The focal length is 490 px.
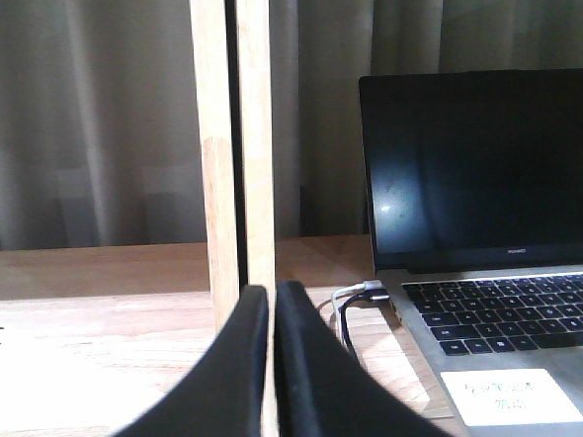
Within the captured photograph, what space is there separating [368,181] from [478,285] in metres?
0.146

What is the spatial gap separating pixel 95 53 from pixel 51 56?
0.054 m

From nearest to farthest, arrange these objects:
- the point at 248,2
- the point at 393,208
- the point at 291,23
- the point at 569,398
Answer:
the point at 248,2 → the point at 569,398 → the point at 393,208 → the point at 291,23

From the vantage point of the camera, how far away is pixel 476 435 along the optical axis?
0.318m

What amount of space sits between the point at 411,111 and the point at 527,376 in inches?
10.84

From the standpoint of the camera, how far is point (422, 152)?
516mm

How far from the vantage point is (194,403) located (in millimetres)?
70

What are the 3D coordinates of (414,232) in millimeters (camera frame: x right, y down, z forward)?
(127, 15, 512)

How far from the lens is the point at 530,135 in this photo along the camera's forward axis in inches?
20.89

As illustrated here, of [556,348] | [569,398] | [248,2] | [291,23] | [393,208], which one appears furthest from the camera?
[291,23]

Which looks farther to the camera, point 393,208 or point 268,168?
point 393,208

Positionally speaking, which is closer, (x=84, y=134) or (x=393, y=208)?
(x=393, y=208)

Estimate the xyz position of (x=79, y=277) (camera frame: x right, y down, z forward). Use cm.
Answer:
(-23.3, 6.5, 53.6)

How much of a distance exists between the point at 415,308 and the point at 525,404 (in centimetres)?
12.2

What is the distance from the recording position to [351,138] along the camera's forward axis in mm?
641

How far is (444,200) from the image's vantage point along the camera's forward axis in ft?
1.695

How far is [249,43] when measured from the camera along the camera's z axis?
0.227 m

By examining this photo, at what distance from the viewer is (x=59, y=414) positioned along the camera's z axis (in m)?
0.345

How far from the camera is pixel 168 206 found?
2.155ft

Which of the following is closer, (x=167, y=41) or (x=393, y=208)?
(x=393, y=208)

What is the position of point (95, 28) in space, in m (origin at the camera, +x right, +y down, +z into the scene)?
(-0.236, -0.230, 0.574)

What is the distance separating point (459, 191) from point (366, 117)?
12.5 cm

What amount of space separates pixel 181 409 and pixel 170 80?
59.5 centimetres
